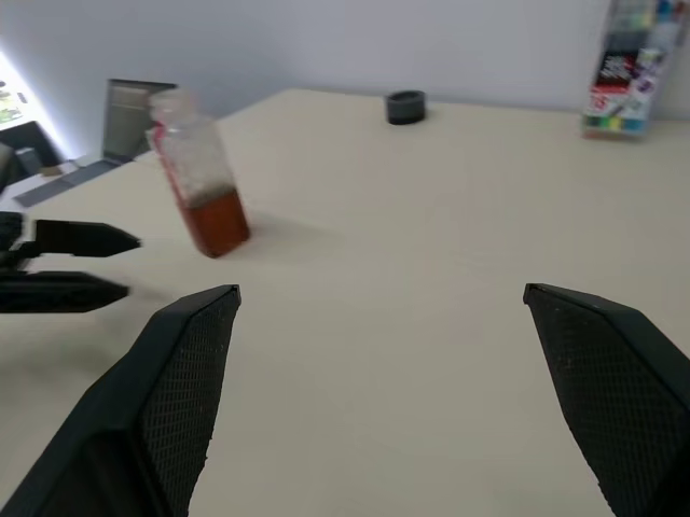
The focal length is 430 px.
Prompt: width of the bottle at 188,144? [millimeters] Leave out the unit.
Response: 54

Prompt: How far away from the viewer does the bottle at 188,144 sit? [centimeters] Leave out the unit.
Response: 36.4

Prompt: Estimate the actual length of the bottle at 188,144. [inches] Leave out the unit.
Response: 6.2

